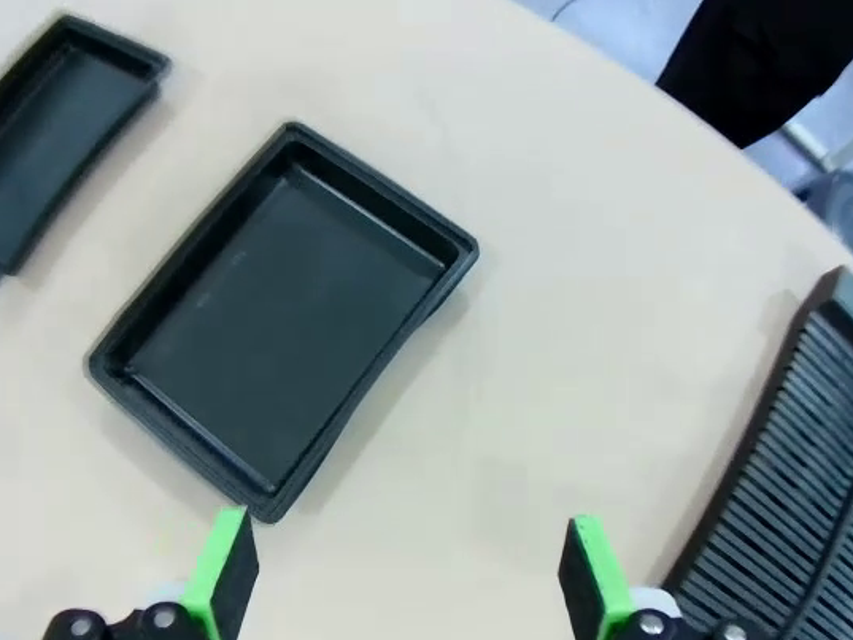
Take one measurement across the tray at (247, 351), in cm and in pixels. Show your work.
Actual size ≈ 18.6 cm
Edge pixels: (175, 450), (380, 177)
Size in pixels = √((380 − 175)² + (450 − 177)²) = 341 px
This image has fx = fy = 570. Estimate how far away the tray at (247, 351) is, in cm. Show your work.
Depth = focal length × actual size / size in pixels = 570 × 18.6 / 341 = 31.1 cm
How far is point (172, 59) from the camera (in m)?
0.35
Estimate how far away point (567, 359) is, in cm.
32.4
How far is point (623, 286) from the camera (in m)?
0.33
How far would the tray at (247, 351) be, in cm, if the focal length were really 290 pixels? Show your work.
Depth = focal length × actual size / size in pixels = 290 × 18.6 / 341 = 15.8 cm
